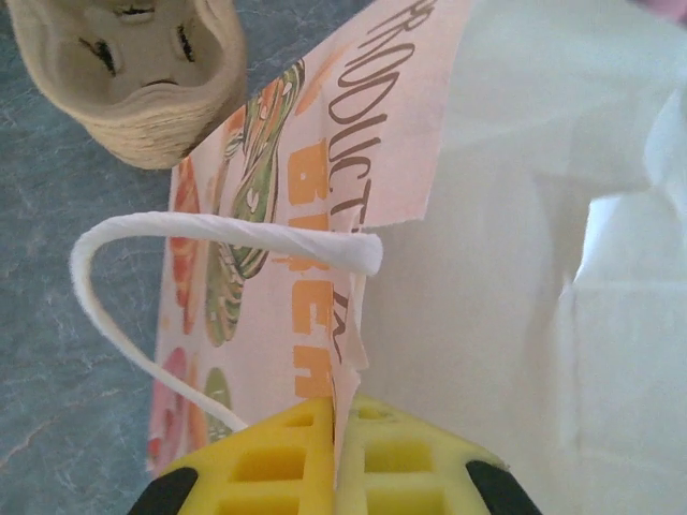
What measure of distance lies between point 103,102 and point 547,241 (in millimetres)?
323

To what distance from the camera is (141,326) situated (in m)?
0.333

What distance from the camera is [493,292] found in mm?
330

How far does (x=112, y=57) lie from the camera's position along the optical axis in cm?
24.6

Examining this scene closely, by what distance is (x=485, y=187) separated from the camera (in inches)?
12.96

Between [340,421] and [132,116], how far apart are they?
203 millimetres

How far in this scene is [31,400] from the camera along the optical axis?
1.028 feet

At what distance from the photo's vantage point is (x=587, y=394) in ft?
1.070

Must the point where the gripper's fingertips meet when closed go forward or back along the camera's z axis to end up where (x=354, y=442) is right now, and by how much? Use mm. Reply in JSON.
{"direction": "back", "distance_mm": 25}

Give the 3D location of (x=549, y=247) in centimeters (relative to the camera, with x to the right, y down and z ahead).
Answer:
(16.9, -0.9, 33.8)

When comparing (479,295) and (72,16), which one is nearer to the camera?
(72,16)

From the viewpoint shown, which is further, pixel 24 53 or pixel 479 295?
pixel 479 295

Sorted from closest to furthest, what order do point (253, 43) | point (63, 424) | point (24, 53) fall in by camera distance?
point (24, 53), point (63, 424), point (253, 43)

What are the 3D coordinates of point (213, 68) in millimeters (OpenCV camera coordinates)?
(-70, -106, 234)

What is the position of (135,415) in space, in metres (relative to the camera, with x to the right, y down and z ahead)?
(-0.158, 0.123, 0.327)

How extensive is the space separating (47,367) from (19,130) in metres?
0.186

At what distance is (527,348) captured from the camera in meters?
0.332

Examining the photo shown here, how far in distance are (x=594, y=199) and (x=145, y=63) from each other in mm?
338

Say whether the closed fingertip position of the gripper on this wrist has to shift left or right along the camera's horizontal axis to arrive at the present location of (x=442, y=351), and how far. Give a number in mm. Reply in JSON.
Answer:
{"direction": "right", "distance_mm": 80}

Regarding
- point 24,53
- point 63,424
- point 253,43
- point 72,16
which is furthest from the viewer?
point 253,43

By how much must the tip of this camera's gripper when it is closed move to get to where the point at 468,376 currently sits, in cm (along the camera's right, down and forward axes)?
(10.0, 5.7, 23.3)

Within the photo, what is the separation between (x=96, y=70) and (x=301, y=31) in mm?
207

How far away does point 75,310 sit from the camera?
0.325 m

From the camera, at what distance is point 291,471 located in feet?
0.234

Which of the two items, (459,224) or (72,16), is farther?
(459,224)

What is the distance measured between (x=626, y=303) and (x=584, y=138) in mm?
134

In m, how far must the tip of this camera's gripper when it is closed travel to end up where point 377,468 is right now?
0.023
